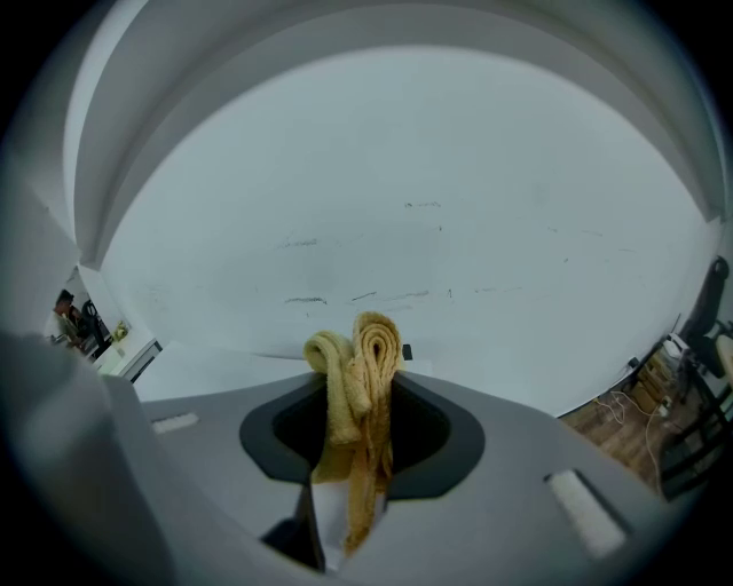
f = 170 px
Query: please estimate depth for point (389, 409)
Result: Maybe 3.5 in.
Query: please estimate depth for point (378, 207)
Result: Maybe 8.1 in.
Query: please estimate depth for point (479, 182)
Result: Maybe 6.8 in.
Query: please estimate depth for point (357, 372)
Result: Maybe 3.3 in.
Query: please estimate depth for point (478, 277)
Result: Maybe 9.0 in.
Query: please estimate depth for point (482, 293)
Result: Maybe 9.4 in.
